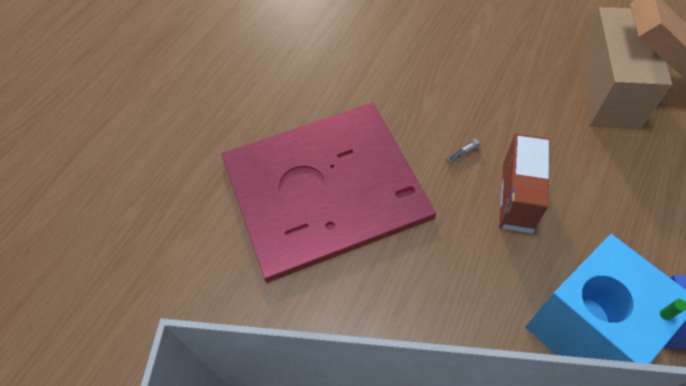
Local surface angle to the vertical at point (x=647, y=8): 37°
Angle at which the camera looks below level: 59°
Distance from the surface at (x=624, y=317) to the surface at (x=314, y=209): 23.9cm
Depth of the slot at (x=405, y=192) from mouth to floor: 0.6cm
